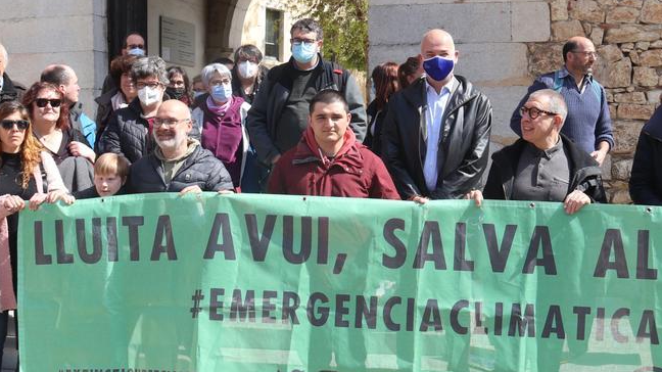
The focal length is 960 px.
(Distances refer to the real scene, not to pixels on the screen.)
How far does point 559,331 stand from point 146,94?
2612 millimetres

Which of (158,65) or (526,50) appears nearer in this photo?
(158,65)

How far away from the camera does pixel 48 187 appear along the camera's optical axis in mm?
4752

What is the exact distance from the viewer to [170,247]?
4454mm

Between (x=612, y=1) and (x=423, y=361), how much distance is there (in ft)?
13.1

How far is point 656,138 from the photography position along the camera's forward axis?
4.49 metres

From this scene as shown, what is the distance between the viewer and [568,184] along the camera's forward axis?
4331mm

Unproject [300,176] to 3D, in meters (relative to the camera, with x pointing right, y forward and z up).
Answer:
(-0.14, 4.47, 0.04)

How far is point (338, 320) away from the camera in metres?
4.28

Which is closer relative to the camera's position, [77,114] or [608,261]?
[608,261]

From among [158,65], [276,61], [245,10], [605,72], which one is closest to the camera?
[158,65]

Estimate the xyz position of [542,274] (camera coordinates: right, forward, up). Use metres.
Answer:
(0.93, 4.18, -0.39)

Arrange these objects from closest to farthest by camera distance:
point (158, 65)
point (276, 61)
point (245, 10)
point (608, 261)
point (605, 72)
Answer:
point (608, 261) → point (158, 65) → point (605, 72) → point (245, 10) → point (276, 61)

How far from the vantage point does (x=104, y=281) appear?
451 cm

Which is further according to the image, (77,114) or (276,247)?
(77,114)

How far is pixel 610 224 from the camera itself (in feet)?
13.6

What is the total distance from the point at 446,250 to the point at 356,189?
521mm

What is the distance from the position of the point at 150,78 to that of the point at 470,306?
2313 millimetres

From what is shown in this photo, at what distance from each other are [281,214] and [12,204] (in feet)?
4.29

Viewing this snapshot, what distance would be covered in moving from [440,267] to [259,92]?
1.93 meters

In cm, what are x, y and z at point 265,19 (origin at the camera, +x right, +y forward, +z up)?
(-156, 2288, 393)

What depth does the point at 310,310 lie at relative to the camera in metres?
4.30

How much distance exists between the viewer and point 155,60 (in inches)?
218
